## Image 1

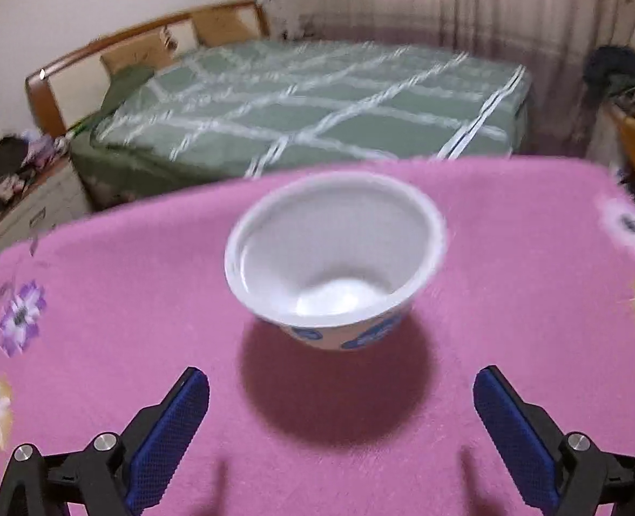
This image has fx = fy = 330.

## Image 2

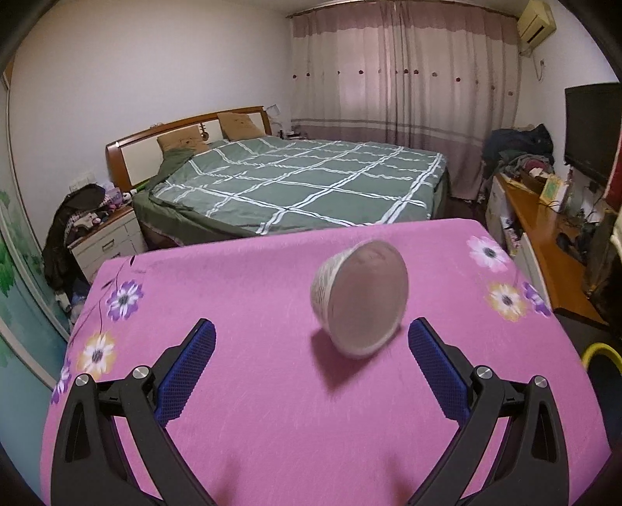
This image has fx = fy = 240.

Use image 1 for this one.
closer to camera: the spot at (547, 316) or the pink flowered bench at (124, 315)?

the spot at (547, 316)

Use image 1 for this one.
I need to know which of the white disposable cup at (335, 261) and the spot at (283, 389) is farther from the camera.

the white disposable cup at (335, 261)

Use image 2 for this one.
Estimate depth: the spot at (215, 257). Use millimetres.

about 296 mm

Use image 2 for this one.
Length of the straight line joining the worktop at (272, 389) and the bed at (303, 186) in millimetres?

about 1020 mm

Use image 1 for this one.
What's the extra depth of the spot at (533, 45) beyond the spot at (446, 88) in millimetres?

about 736 mm

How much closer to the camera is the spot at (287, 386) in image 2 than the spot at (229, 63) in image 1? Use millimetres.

1514 mm

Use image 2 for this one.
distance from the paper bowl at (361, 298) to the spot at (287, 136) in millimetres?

about 3274 mm

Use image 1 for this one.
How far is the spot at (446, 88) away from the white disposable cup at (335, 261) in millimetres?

about 1109 mm

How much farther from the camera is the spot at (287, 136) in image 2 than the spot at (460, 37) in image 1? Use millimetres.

927 mm

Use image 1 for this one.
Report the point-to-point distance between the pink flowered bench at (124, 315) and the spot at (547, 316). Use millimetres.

about 243 mm

